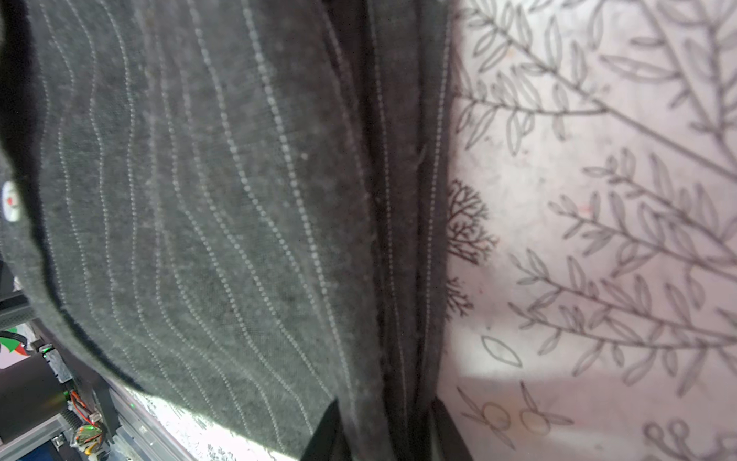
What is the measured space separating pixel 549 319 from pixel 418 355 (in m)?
0.032

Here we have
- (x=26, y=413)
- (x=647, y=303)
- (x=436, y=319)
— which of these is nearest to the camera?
(x=647, y=303)

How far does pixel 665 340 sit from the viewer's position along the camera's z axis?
5.8cm

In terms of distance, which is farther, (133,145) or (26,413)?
(26,413)

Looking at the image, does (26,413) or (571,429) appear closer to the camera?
(571,429)

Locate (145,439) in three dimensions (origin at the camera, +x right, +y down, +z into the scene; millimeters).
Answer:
(-188, 165, 314)

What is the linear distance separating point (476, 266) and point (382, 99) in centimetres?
3.8

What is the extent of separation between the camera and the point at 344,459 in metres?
0.086

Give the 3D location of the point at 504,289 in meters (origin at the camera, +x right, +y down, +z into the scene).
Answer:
(0.029, 0.012, 0.073)

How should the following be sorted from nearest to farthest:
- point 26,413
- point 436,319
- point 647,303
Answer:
point 647,303 → point 436,319 → point 26,413

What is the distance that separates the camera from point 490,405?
0.085m

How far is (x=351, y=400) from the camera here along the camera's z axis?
82 millimetres

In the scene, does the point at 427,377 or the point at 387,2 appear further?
the point at 427,377

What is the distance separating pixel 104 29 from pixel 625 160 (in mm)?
121

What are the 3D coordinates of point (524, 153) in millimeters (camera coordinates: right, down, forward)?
(29, -13, 62)

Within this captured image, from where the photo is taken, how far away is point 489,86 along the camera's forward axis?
62mm

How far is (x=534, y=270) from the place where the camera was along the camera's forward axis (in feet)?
0.222

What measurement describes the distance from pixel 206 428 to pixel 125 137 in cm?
17.6

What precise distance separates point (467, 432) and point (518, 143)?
71 mm

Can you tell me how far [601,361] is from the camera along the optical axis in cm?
6.6

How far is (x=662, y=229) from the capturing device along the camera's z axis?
5.3cm

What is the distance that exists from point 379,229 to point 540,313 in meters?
0.037

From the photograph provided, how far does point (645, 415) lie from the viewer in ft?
0.209
